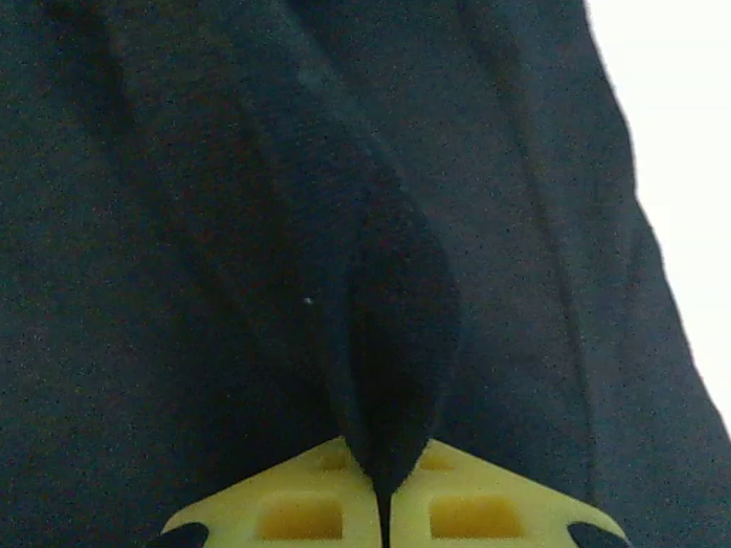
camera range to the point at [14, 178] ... 4.8 in
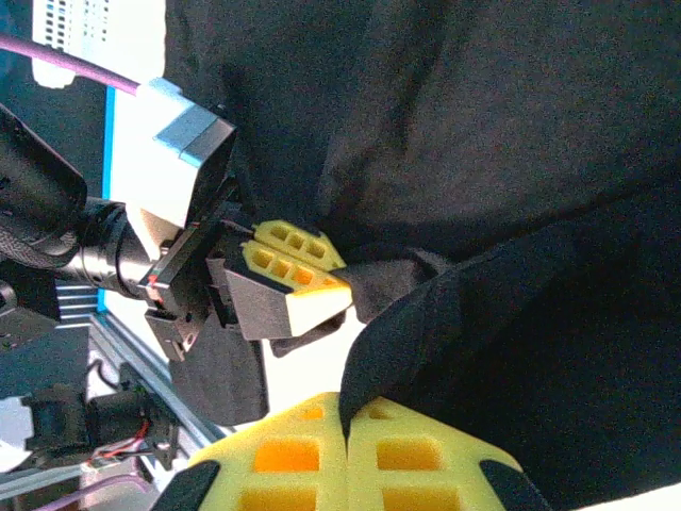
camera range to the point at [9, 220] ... 7.8 in
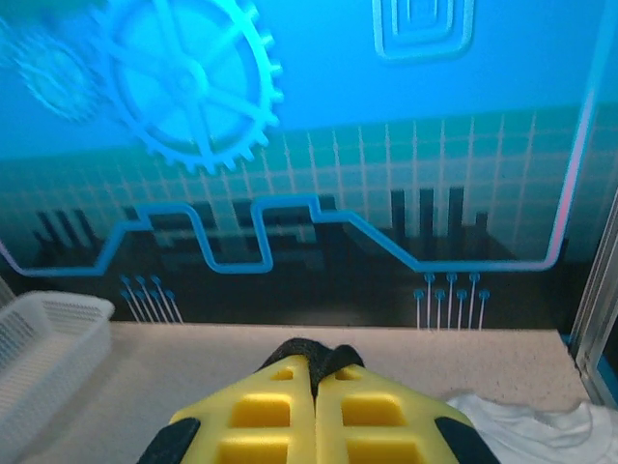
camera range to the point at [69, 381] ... 26.7 in
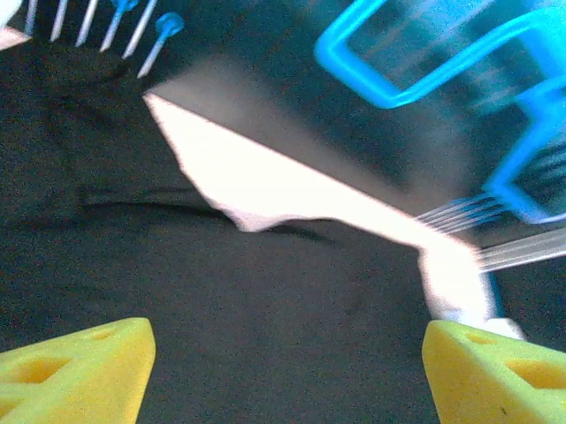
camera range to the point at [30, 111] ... 10.5 in
